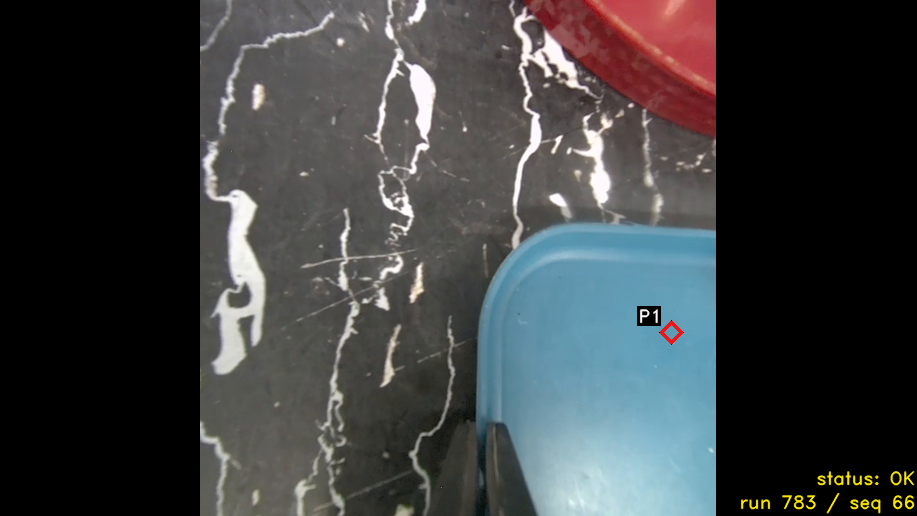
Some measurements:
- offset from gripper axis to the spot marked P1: Right: 7 cm / up: 2 cm.
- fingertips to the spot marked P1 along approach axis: 3 cm.
